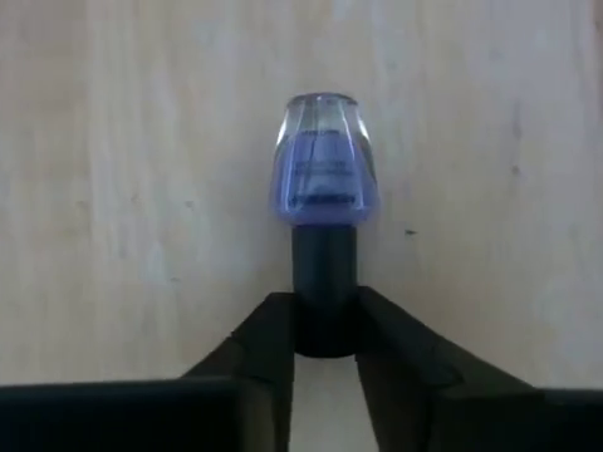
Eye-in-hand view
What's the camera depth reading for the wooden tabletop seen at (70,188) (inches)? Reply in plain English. Around 4.2 inches.
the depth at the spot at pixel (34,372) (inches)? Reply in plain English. Maybe 4.1 inches.
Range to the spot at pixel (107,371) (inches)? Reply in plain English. 4.1 inches or so.
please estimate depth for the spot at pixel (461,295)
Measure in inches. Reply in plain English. It's about 4.1 inches away.
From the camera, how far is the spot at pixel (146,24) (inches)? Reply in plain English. 4.2 inches, roughly.
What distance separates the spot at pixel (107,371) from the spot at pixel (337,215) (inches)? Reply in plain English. ~2.9 inches
